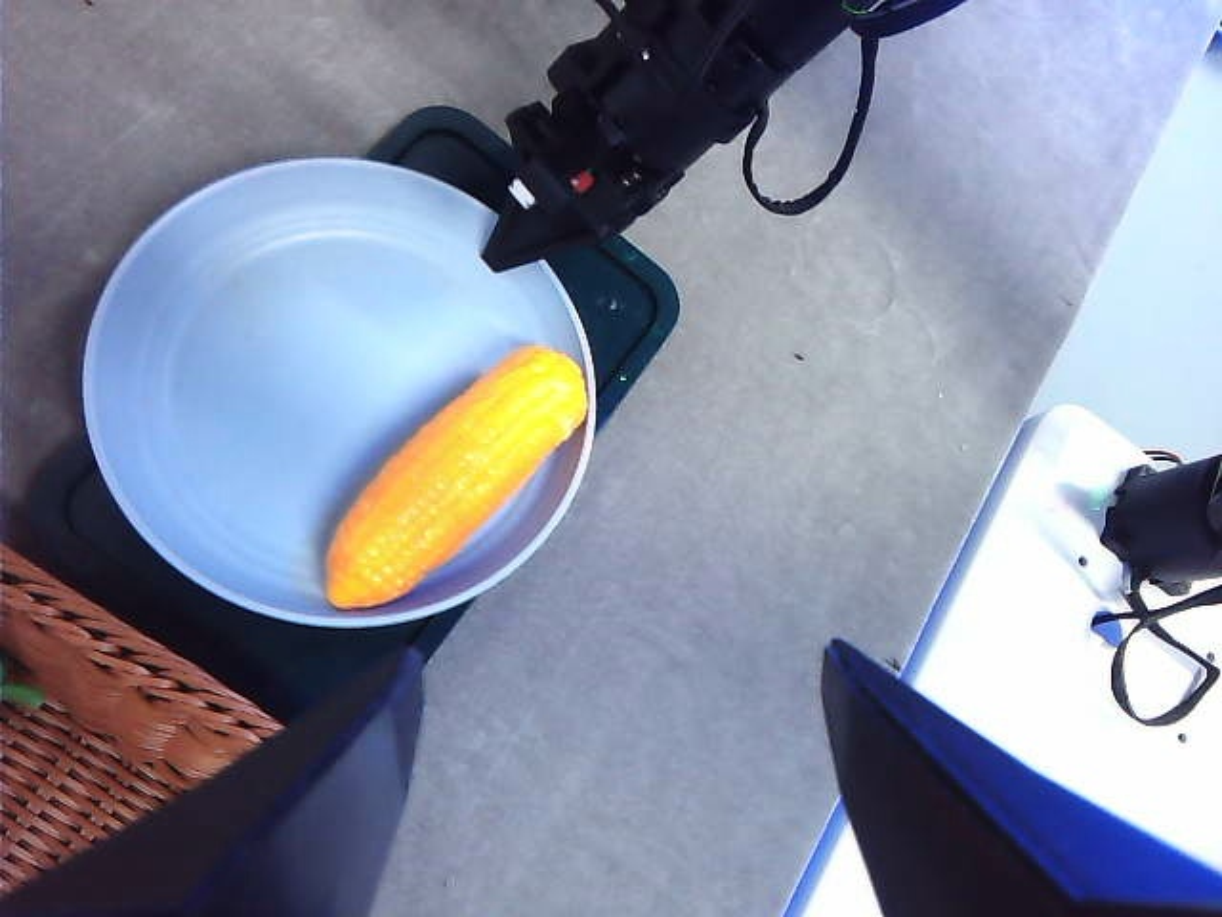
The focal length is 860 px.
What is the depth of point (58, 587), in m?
0.290
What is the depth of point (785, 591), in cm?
42.9
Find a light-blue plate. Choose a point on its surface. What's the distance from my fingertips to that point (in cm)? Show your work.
Where the fingertips would meet: pixel (632, 667), depth ~ 12.3 cm
Light-blue plate: pixel (312, 304), depth ~ 39.3 cm
Ahead = object depth - fingertip depth = 39.3 - 12.3 = 27.0 cm
Right of the fingertips ~ -14.2 cm
Down from the fingertips ~ -10.0 cm
Straight-line distance = sqrt(ahead**2 + right**2 + down**2) = sqrt(27.0**2 + (-14.2)**2 + (-10.0)**2) = 32.1 cm
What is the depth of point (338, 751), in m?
0.093
